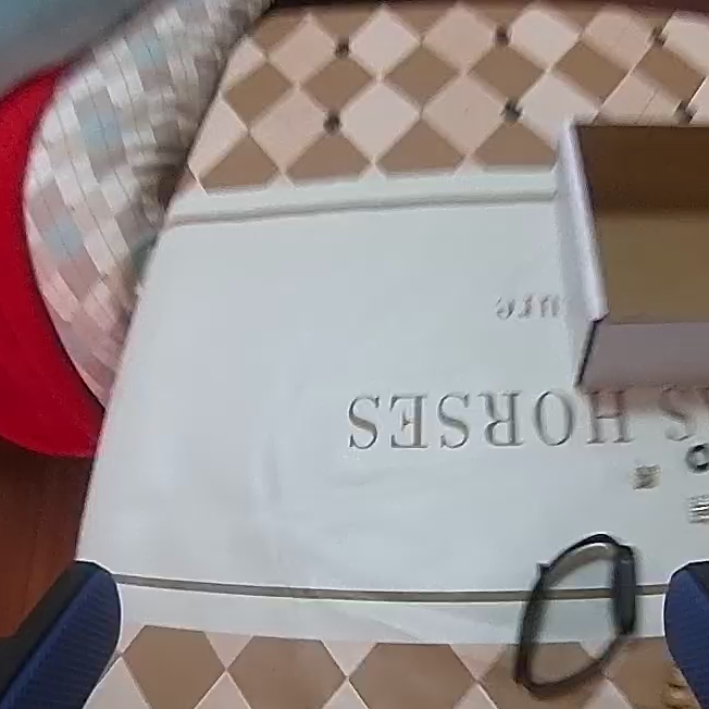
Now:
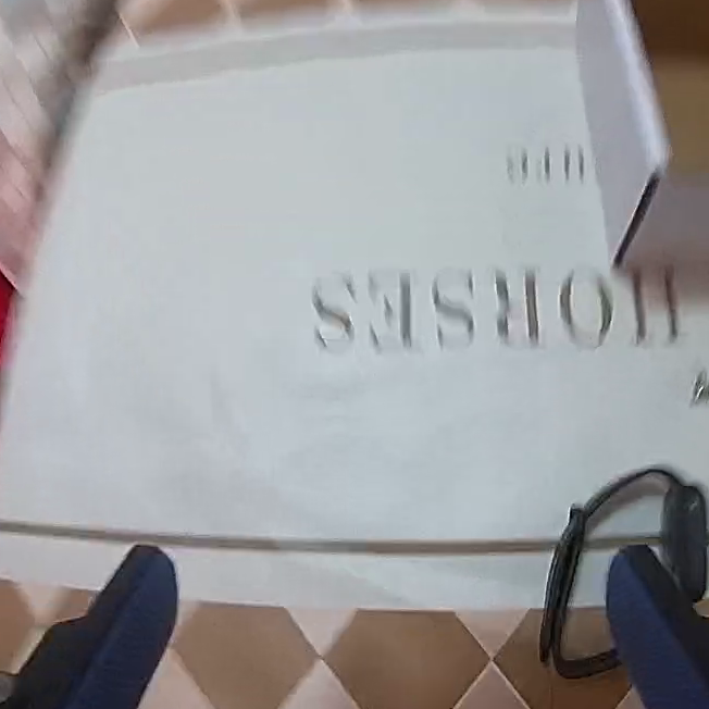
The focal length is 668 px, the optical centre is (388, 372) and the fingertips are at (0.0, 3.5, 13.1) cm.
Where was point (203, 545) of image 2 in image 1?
[260, 593]
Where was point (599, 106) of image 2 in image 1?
[567, 261]
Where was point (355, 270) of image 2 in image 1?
[382, 393]
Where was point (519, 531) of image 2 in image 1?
[498, 584]
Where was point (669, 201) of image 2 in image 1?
[608, 341]
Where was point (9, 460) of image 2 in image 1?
[101, 525]
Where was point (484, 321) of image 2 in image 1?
[476, 428]
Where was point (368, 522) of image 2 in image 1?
[384, 577]
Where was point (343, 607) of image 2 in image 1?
[365, 640]
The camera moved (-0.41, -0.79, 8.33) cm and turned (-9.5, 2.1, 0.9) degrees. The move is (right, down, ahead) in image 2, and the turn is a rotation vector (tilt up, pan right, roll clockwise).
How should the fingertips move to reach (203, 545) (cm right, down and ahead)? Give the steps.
Same point in image 1: (260, 593)
Lens distortion: too large to triangulate
Estimated depth ~ 23.5 cm
Right of the camera ~ -6.8 cm
Down from the camera ~ 6.4 cm
Offset = (right, down, depth) - fingertips = (-6.8, 6.4, 23.5) - (0.0, 3.5, 13.1) = (-6.8, 2.9, 10.4) cm
Would closing now pinch that exact spot? no
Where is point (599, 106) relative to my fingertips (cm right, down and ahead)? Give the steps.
Same point in image 1: (567, 261)
Lens distortion: too large to triangulate
Estimated depth ~ 24.5 cm
Right of the camera ~ 8.5 cm
Down from the camera ~ -10.8 cm
Offset = (right, down, depth) - fingertips = (8.5, -10.8, 24.5) - (0.0, 3.5, 13.1) = (8.5, -14.3, 11.4) cm
Would closing now pinch that exact spot? no
